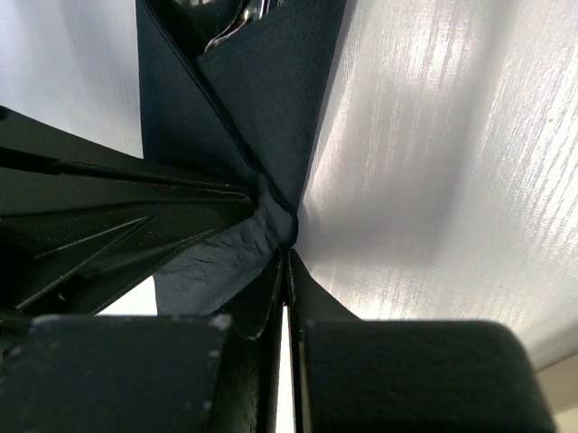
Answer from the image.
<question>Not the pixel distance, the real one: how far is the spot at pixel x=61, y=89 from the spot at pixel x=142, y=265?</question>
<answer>~10.7cm</answer>
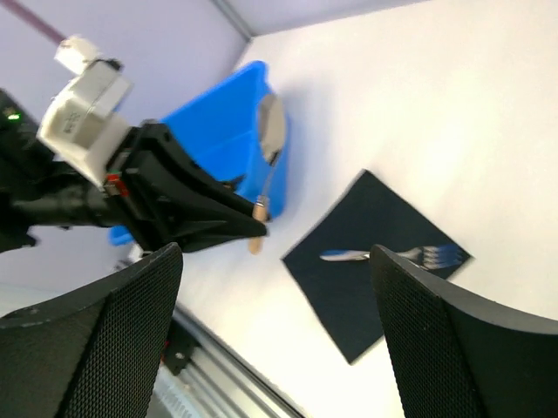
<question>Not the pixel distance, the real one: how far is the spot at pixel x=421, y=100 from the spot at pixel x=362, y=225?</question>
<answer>~21.8cm</answer>
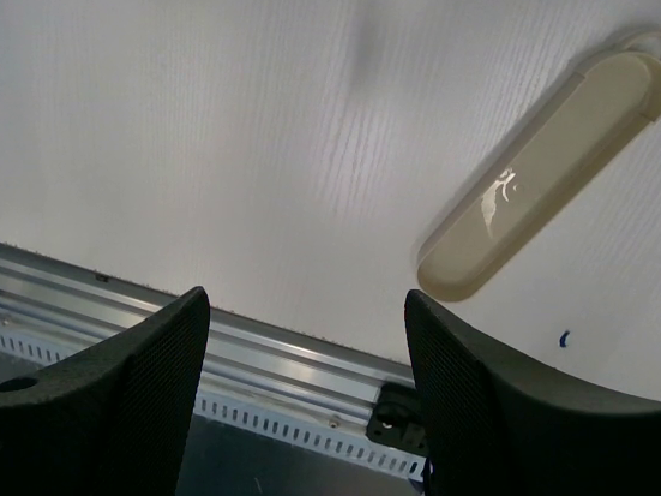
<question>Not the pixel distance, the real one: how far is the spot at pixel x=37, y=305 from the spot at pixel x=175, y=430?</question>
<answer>~43.0cm</answer>
